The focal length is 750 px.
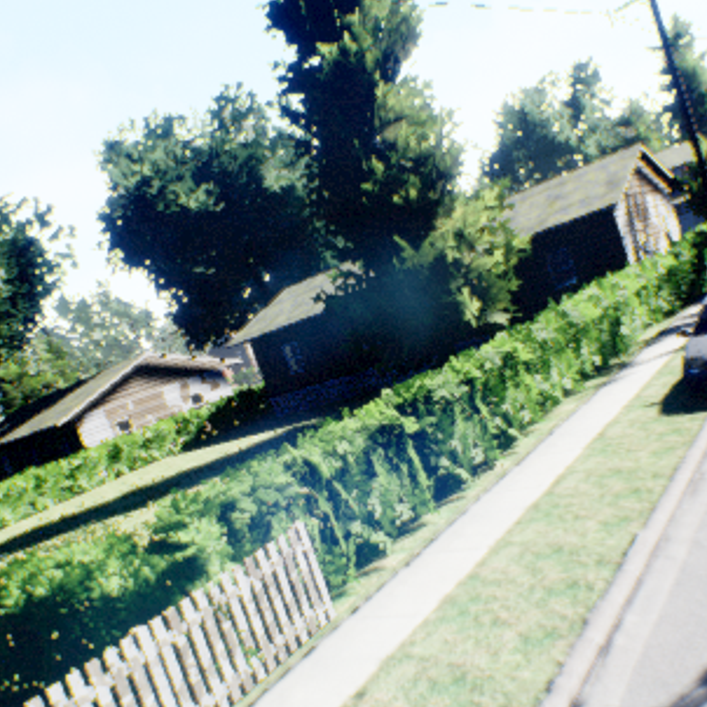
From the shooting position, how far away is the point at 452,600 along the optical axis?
827 cm

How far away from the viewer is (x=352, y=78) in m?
28.3

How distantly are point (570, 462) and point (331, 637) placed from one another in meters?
5.59

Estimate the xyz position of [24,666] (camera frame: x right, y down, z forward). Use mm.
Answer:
(-4165, 3957, 9330)

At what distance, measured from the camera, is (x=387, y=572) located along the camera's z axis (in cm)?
990

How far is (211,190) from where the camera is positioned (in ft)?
178

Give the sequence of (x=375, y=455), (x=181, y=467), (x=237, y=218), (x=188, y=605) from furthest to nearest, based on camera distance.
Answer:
(x=237, y=218)
(x=181, y=467)
(x=375, y=455)
(x=188, y=605)

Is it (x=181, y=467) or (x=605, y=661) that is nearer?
(x=605, y=661)

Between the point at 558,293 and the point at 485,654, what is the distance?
25.7 m

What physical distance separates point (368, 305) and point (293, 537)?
19.9 m

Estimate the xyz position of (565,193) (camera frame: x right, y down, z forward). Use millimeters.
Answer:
(8998, -6795, 32135)

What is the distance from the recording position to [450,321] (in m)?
29.9

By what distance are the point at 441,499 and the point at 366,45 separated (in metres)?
20.4

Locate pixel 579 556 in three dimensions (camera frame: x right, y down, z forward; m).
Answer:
(2.53, 2.27, 8.31)

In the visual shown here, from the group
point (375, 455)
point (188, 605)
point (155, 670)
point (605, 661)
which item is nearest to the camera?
point (605, 661)

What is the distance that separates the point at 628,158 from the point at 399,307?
39.0 ft

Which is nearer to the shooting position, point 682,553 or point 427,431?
point 682,553

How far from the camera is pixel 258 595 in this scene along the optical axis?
8255mm

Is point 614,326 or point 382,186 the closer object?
point 614,326

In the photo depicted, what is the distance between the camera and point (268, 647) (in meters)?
8.17

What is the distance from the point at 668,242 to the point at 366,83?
15017 millimetres

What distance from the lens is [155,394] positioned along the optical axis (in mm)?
44061

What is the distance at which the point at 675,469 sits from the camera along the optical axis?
10.1 m
